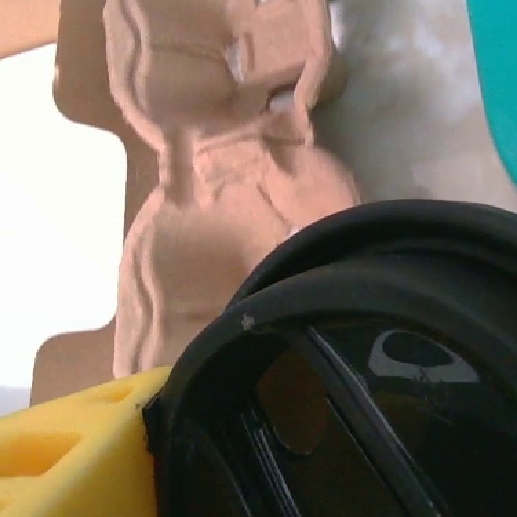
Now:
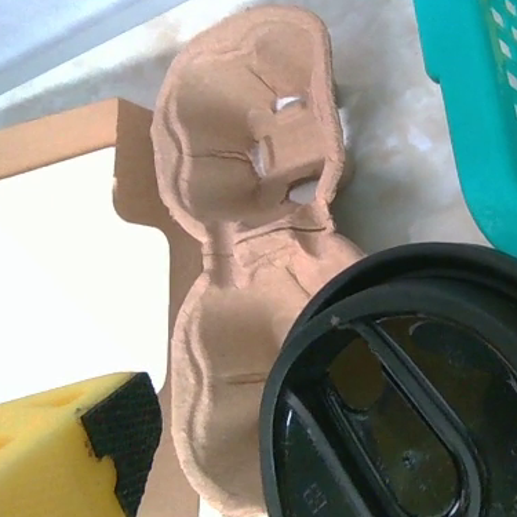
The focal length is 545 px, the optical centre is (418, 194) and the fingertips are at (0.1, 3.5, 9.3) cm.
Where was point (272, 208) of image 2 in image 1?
[248, 118]
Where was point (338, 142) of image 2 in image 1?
[324, 31]
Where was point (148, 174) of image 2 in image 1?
[98, 66]
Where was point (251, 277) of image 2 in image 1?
[215, 196]
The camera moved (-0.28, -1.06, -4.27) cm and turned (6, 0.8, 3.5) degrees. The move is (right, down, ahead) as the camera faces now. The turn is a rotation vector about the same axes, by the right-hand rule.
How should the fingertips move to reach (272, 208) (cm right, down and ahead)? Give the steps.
Match in image 1: (248, 118)
Lens distortion: small
Without the rotation = (248, 118) rotated by (-6, -0.8, -3.5) degrees = (238, 186)
Shift in x = 238 - 272 = -34 px
Pixels from centre = 238 - 418 = -180 px
Depth = (focal length · move right - pixels from centre · move ahead) / shift = (545 · (-0.28) - (-180) · (-4.27)) / (-34) = (-152.6 - 768.6) / (-34) = -921.2 / (-34) = 27.1 cm
Right of the camera = (x - centre x) · depth / focal length = (272 - 418) · 27.1 / 545 = -7.3 cm
Down from the camera = (y - centre y) · depth / focal length = (208 - 194) · 27.1 / 545 = 0.7 cm
From the fingertips = (right, down, depth) - fingertips = (-7.3, 0.7, 27.1) - (0.1, 3.5, 9.3) = (-7.4, -2.8, 17.8) cm
Would closing now pinch that exact spot? no
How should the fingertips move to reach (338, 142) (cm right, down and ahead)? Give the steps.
Match in image 1: (324, 31)
Lens distortion: small
Without the rotation = (324, 31) rotated by (-6, -0.8, -3.5) degrees = (311, 97)
Shift in y = 97 - 142 = -45 px
Pixels from centre = 97 - 194 = -97 px
Depth = (focal length · move down - pixels from centre · move ahead) / shift = (545 · (-1.06) - (-97) · (-4.27)) / (-45) = (-577.7 - 414.19) / (-45) = -991.89 / (-45) = 22.0 cm
Right of the camera = (x - centre x) · depth / focal length = (338 - 418) · 22.0 / 545 = -3.2 cm
Down from the camera = (y - centre y) · depth / focal length = (142 - 194) · 22.0 / 545 = -2.1 cm
From the fingertips = (right, down, depth) - fingertips = (-3.2, -2.1, 22.0) - (0.1, 3.5, 9.3) = (-3.3, -5.6, 12.7) cm
Would closing now pinch that exact spot? no
